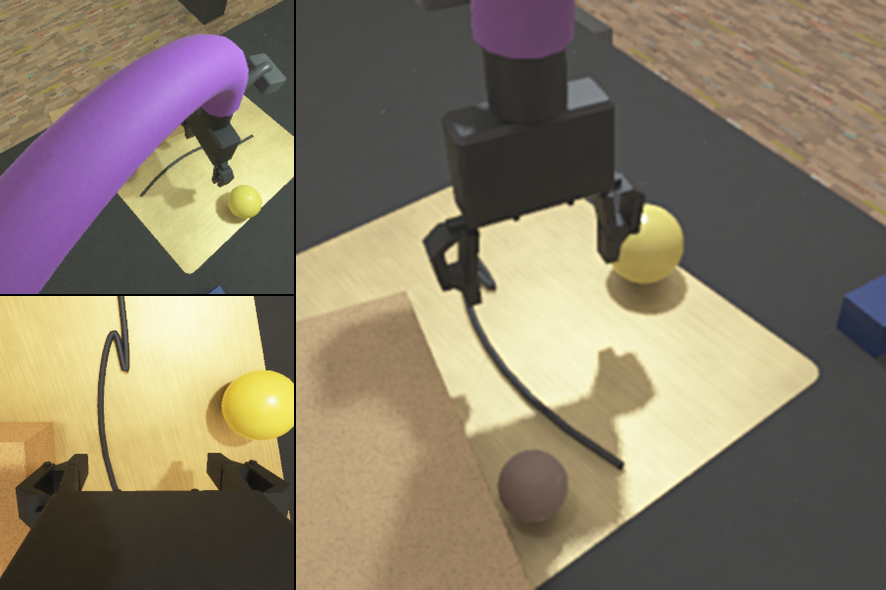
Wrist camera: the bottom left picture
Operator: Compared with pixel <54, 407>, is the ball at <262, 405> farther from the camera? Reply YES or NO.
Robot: NO
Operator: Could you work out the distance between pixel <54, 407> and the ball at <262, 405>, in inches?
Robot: 6.8in
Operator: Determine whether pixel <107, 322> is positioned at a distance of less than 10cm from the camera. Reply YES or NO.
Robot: NO
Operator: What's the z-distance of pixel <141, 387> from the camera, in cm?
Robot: 21.1cm
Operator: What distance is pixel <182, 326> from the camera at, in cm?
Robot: 19.7cm
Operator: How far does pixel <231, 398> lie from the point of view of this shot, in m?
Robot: 0.184m
